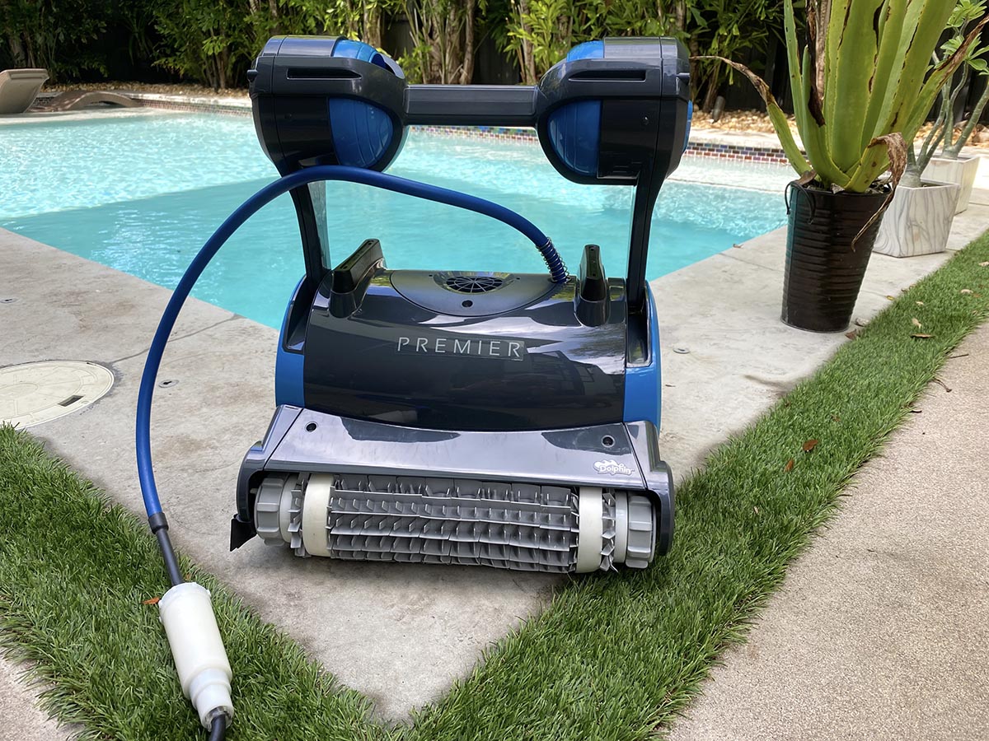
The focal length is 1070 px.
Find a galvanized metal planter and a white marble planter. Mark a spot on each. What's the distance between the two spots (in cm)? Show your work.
Galvanized metal planter: pixel (827, 255), depth ≈ 283.9 cm
White marble planter: pixel (918, 221), depth ≈ 348.6 cm
Gap across the image ≈ 53.3 cm
Depth gap = 348.6 - 283.9 = 64.7 cm
Distance = sqrt(gap across the image^2 + depth gap^2) = sqrt(53.3^2 + 64.7^2) = 83.8 cm
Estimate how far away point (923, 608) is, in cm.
195.0
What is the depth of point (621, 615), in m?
1.897
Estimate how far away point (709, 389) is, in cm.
261.4
